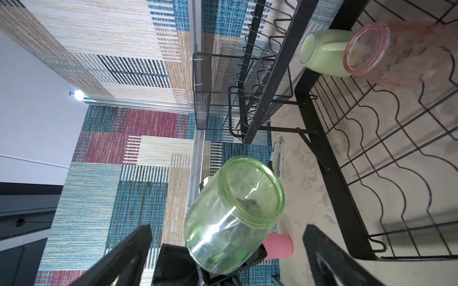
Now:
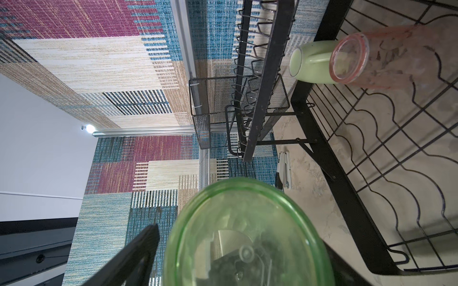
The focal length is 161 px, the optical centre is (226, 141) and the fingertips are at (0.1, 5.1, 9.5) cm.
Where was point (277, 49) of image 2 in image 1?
[300, 24]
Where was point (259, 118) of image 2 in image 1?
[268, 98]
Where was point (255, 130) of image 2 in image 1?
[261, 112]
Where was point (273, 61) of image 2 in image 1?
[294, 37]
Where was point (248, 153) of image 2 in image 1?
[249, 136]
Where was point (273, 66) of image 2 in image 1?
[293, 43]
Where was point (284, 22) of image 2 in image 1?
out of view
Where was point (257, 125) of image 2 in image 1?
[264, 106]
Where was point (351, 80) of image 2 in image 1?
[364, 72]
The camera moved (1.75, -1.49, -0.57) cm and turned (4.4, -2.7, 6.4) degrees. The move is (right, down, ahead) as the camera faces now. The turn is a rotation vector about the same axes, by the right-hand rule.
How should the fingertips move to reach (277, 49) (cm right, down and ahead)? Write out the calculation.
Same point in image 1: (300, 24)
Lens distortion: small
With the camera's turn undone = (300, 24) rotated by (-4.4, 2.7, -6.4) degrees = (293, 32)
Parallax in y = 32 - 49 = -17 px
Pixels from centre = 32 - 141 = -109 px
Depth = (focal length · move down - pixels from centre · move ahead) / parallax = (161 · (-1.49) - (-109) · (-0.57)) / (-17) = (-239.89 - 62.13) / (-17) = -302.02 / (-17) = 17.8 cm
Right of the camera ≈ 5.6 cm
Down from the camera ≈ -9.5 cm
From the fingertips = (right, down, depth) - fingertips = (5.6, -9.5, 17.8) - (0.1, 5.1, 9.5) = (5.5, -14.6, 8.3) cm
If I closed now, would that point be between the fingertips? no
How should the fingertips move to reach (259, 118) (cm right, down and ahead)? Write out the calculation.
Same point in image 1: (268, 98)
Lens distortion: small
With the camera's turn undone = (268, 98) rotated by (-4.4, 2.7, -6.4) degrees = (271, 106)
Parallax in x = 271 - 259 = 12 px
Pixels from centre = 271 - 226 = 45 px
Depth = (focal length · move right - pixels from centre · move ahead) / parallax = (161 · 1.75 - 45 · (-0.57)) / 12 = (281.75 - (-25.65)) / 12 = 307.4 / 12 = 25.6 cm
Right of the camera ≈ 5.4 cm
Down from the camera ≈ -3.5 cm
From the fingertips = (right, down, depth) - fingertips = (5.4, -3.5, 25.6) - (0.1, 5.1, 9.5) = (5.3, -8.6, 16.1) cm
If I closed now, would that point be between the fingertips? no
